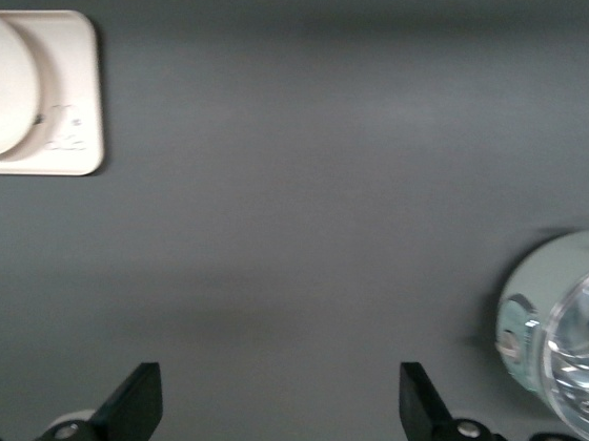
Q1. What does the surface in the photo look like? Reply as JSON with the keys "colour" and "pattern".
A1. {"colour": "dark grey", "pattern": "plain"}

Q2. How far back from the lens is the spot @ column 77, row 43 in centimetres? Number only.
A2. 57.3

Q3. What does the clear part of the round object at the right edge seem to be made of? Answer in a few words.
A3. Clear plastic or glass

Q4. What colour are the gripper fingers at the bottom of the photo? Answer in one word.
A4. Black

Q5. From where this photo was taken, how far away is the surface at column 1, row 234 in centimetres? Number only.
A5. 62.3

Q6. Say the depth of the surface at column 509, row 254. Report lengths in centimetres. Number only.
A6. 57.0

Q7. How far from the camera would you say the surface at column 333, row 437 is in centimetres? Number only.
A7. 63.0

